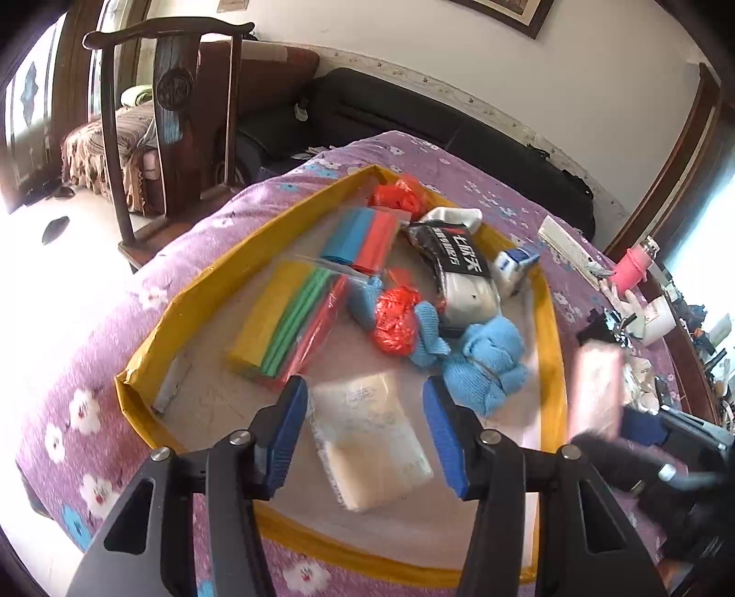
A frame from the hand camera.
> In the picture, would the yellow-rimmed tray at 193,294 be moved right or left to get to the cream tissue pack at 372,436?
right
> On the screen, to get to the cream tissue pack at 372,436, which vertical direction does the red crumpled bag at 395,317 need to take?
down
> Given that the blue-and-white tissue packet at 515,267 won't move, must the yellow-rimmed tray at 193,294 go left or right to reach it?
right
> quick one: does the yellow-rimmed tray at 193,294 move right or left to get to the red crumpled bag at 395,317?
right
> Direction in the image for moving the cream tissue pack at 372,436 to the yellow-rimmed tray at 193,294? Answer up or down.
up
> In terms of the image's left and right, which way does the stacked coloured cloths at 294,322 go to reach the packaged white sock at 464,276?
right
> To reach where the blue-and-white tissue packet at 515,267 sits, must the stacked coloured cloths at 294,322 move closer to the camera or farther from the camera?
farther
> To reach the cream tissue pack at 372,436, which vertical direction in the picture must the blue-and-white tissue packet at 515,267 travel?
down
